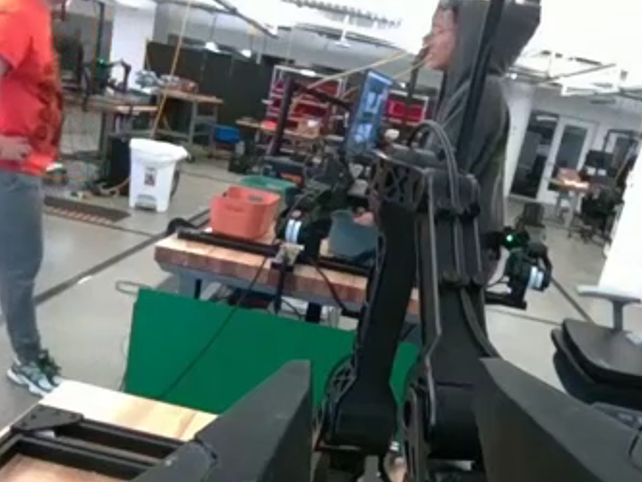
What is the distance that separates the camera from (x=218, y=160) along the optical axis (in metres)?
5.495

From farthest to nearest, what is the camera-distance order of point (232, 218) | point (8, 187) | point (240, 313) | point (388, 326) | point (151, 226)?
point (151, 226) → point (8, 187) → point (232, 218) → point (240, 313) → point (388, 326)

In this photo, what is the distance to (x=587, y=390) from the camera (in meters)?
1.988

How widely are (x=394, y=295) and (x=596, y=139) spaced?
4.980 meters

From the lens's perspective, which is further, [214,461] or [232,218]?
[232,218]

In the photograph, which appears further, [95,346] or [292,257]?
[95,346]

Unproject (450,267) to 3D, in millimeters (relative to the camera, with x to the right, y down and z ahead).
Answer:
(100, 21, 480)

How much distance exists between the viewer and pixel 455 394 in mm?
411

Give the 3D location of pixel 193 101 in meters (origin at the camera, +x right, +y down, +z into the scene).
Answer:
(-1.053, -1.153, 5.307)

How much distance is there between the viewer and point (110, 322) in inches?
128.60

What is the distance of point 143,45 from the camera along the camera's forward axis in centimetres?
537.2

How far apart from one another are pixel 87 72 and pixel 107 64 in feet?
0.646

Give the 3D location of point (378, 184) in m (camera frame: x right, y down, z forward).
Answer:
(0.056, -0.054, 0.604)

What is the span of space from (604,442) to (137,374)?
6.173ft

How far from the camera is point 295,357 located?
1689 mm

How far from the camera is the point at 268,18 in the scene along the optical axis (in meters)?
5.122

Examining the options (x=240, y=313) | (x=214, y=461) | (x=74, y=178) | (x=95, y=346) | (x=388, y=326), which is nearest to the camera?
(x=214, y=461)

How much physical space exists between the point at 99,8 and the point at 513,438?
585.0 centimetres

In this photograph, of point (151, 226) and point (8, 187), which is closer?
point (8, 187)

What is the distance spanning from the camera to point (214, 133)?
540.0 centimetres

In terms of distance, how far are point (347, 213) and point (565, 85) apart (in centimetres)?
367.8

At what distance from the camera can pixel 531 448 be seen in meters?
0.080

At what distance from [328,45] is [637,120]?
253.2 centimetres
